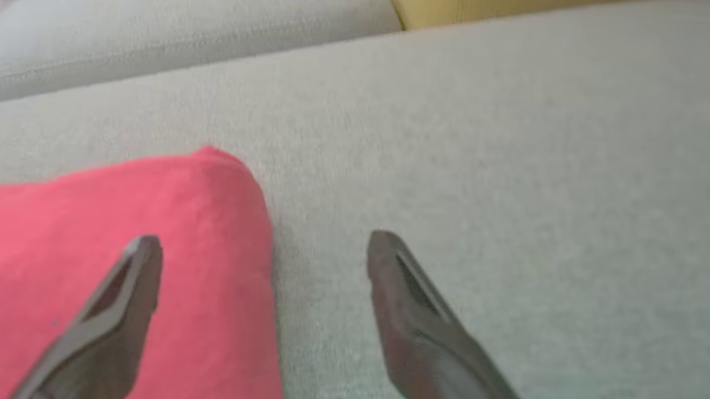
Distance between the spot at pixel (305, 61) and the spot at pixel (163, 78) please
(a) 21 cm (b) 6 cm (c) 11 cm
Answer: c
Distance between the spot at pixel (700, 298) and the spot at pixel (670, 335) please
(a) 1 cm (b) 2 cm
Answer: b
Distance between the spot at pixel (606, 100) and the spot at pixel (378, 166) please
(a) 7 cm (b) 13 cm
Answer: b
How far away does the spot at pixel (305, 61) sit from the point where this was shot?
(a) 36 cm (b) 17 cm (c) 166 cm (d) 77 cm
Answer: a
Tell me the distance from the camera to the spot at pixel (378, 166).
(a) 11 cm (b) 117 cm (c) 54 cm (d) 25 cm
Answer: d
